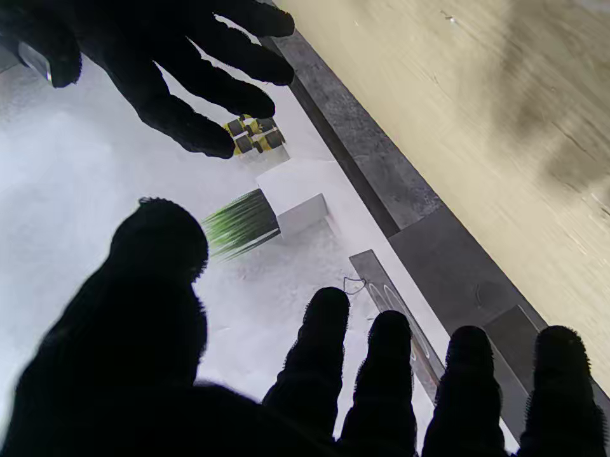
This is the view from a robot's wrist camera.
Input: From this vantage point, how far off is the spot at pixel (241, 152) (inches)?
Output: The camera is 24.8 in from the spot at pixel (241, 152).
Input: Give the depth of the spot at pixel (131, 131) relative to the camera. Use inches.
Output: The spot at pixel (131, 131) sits about 28.9 in away.
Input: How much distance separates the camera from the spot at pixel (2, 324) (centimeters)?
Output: 63.6 cm, roughly.
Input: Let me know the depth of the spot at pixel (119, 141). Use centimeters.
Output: The depth is 73.3 cm.
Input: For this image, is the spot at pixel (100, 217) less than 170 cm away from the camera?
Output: Yes
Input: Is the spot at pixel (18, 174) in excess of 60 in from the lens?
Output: No
